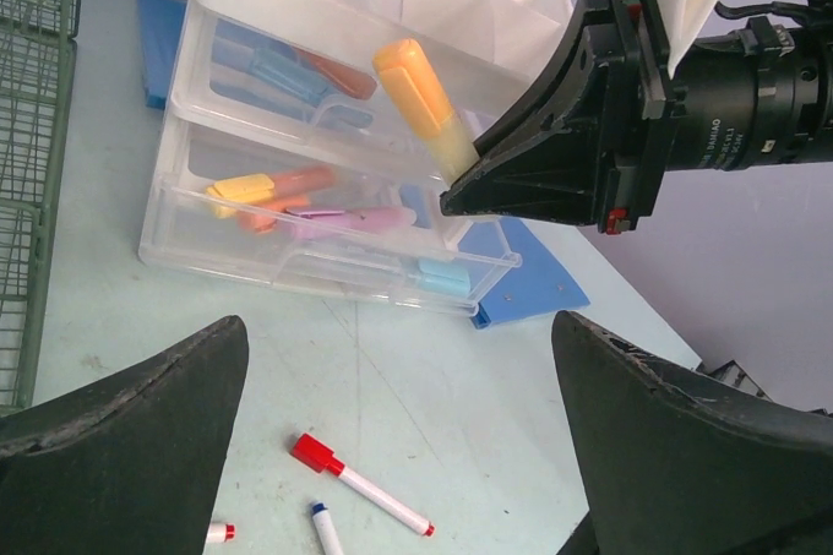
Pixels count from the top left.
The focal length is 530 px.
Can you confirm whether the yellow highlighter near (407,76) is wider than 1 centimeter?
Yes
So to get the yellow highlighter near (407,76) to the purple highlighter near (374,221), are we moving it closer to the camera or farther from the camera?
farther
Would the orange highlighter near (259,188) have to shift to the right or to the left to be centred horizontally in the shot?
right
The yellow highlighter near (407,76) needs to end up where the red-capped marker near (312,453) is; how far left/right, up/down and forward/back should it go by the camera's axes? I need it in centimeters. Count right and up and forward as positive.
-5.9, -20.2, 10.2
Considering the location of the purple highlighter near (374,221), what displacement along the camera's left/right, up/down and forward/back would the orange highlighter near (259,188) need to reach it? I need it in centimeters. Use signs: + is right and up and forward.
7.3, -2.0, 2.6
